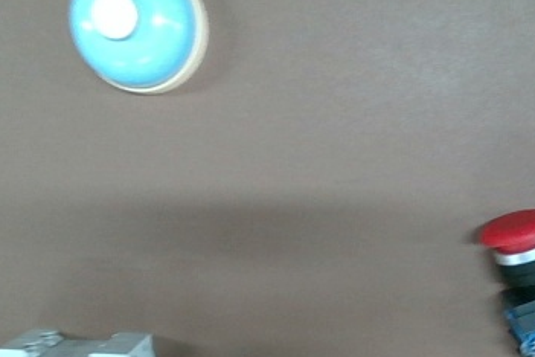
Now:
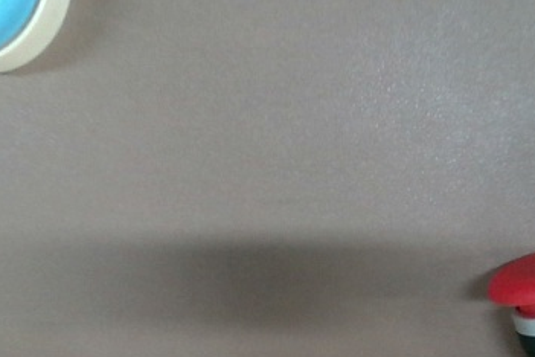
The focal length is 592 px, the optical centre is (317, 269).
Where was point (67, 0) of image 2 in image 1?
[203, 45]
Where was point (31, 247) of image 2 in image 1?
[176, 211]
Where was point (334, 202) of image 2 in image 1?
[381, 180]
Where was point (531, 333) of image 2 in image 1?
[504, 263]
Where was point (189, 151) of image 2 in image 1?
[286, 147]
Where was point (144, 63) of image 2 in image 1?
[255, 88]
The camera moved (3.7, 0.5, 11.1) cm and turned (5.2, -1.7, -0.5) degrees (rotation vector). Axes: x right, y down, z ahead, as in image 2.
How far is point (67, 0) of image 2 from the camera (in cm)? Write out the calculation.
Same point in image 1: (203, 45)
Lens distortion: small
With the camera's turn undone = (203, 45) rotated by (-5.2, 1.7, 0.5) degrees = (226, 105)
Shift in x = 226 - 67 = 159 px
Pixels from centre = 226 - 317 = -91 px
Depth = (focal length * move right - pixels from centre * move ahead) / shift = (592 * 3.7 - (-91) * 11.1) / 159 = (2190.4 - (-1010.1)) / 159 = 3200.5 / 159 = 20.1 cm
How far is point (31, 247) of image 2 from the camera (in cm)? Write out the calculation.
Same point in image 1: (176, 211)
Lens distortion: small
With the camera's turn undone = (176, 211) rotated by (-5.2, 1.7, 0.5) degrees = (195, 264)
Shift in x = 195 - 31 = 164 px
Pixels from centre = 195 - 317 = -122 px
Depth = (focal length * move right - pixels from centre * move ahead) / shift = (592 * 3.7 - (-122) * 11.1) / 164 = (2190.4 - (-1354.2)) / 164 = 3544.6 / 164 = 21.6 cm
